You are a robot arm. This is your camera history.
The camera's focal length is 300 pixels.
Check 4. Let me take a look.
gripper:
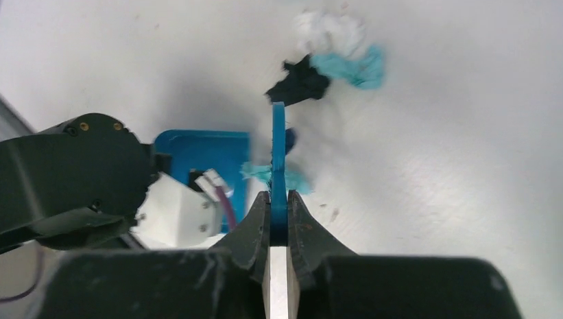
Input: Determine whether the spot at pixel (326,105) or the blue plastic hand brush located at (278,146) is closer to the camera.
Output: The blue plastic hand brush located at (278,146)
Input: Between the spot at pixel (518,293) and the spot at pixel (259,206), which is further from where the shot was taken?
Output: The spot at pixel (518,293)
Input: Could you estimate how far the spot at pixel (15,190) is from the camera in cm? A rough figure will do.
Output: 13cm
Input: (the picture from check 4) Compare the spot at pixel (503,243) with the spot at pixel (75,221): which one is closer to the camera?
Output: The spot at pixel (75,221)
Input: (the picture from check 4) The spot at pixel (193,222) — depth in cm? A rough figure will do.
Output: 24cm
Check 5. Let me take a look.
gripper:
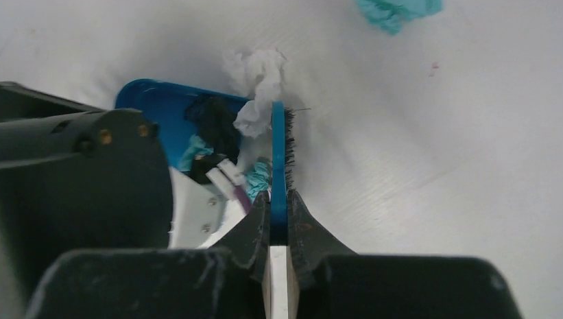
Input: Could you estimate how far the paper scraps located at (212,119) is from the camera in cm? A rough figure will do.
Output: 26cm
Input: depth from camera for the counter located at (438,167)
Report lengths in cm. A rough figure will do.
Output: 24cm
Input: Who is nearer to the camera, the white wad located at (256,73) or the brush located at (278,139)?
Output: The brush
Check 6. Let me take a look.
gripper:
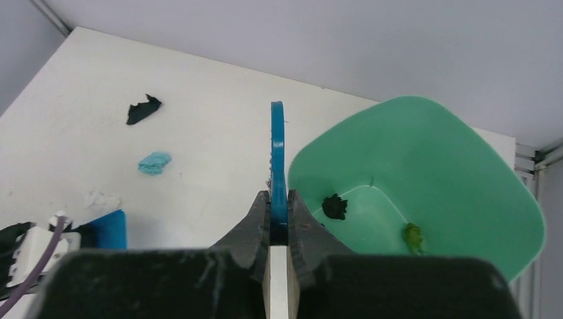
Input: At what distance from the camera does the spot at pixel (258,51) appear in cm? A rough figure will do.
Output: 63cm
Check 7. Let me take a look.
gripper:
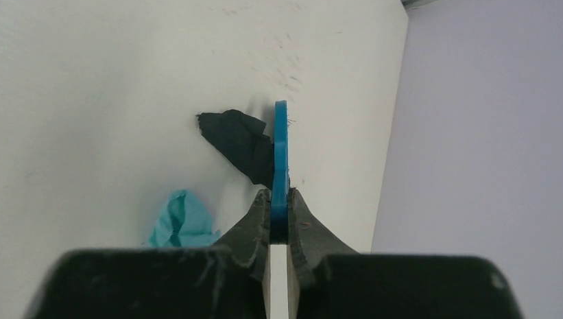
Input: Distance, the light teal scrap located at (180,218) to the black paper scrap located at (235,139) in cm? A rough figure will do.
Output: 7cm
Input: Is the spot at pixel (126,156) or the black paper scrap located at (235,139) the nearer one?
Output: The spot at pixel (126,156)
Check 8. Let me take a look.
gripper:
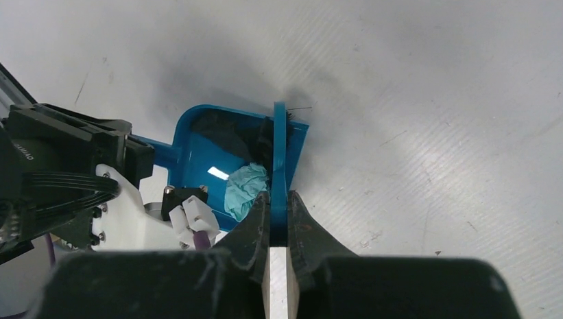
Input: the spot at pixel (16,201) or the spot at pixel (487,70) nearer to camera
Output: The spot at pixel (16,201)
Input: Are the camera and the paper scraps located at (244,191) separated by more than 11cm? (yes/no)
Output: Yes
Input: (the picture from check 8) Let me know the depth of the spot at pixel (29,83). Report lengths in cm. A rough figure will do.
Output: 37cm
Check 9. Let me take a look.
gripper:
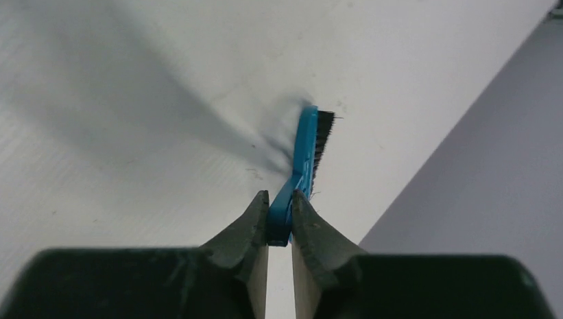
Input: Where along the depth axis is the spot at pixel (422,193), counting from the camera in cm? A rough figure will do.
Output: 44cm
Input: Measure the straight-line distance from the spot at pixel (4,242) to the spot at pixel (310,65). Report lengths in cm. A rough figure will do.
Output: 21cm
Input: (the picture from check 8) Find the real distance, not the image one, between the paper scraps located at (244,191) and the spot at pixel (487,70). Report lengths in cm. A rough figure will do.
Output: 20cm
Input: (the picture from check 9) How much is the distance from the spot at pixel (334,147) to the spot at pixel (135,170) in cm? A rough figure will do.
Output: 17cm
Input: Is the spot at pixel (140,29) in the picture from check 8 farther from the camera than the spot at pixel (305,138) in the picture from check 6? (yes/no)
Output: No
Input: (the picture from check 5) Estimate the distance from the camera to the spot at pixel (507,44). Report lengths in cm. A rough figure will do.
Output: 22cm
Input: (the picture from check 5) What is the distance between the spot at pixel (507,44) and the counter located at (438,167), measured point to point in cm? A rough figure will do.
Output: 10cm
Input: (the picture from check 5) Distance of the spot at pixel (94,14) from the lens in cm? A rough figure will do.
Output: 28cm
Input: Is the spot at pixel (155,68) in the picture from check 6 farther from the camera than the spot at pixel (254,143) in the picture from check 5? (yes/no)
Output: Yes
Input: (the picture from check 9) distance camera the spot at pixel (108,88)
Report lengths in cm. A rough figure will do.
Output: 15cm
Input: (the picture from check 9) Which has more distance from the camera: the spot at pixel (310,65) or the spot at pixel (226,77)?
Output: The spot at pixel (310,65)
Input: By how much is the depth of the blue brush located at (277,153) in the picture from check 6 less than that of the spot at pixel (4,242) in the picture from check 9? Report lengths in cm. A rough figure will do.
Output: 3cm
